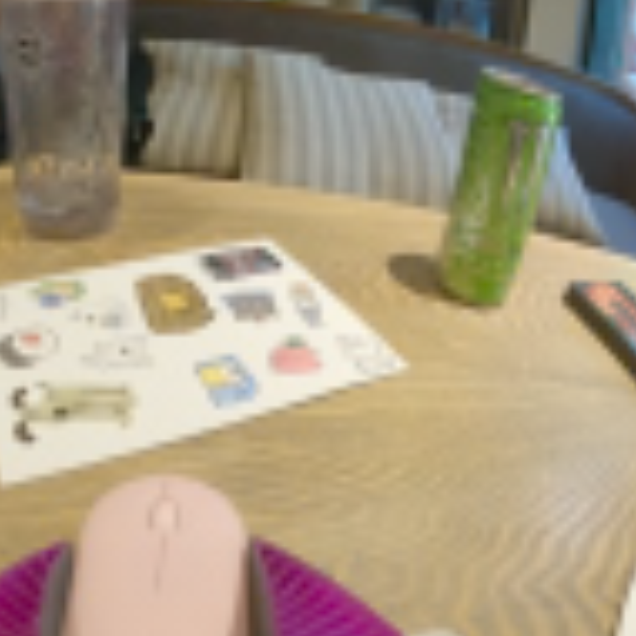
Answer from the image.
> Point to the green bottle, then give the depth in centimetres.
(498, 184), 35.2 centimetres
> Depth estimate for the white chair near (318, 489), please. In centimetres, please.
not found
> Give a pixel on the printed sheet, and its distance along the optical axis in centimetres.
(177, 344), 30.3 centimetres
